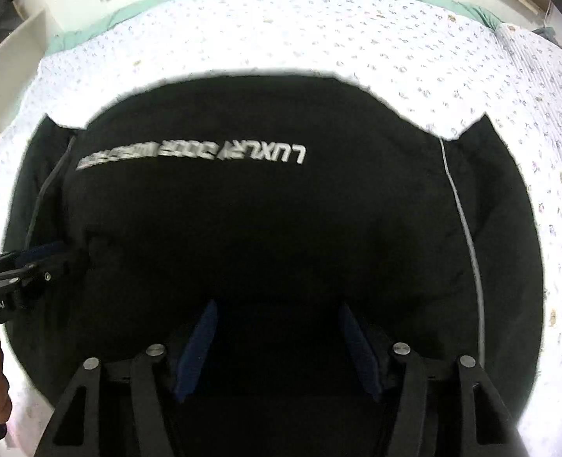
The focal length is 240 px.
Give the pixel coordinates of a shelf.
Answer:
(5, 71)

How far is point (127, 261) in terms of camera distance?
108 mm

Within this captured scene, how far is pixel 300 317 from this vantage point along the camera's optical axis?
0.370 feet

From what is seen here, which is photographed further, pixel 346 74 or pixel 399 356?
pixel 346 74

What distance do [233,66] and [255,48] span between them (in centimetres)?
4.9

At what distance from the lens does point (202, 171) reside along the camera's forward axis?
0.125 meters

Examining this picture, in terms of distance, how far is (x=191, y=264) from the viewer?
0.113m

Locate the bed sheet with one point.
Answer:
(321, 35)

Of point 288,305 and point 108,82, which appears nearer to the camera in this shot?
point 288,305

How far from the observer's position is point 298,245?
0.121 m

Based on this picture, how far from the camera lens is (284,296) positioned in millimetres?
116

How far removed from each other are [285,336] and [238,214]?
6.4 cm

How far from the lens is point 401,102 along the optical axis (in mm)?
218

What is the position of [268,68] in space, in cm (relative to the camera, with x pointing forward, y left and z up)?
(24.6, 1.5, 19.3)

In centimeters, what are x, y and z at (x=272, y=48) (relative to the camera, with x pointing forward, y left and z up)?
(26.0, 1.2, 24.3)

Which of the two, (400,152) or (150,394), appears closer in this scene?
(150,394)

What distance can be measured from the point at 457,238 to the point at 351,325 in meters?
0.104

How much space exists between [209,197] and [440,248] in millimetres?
140

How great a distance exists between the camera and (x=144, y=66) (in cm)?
29.0
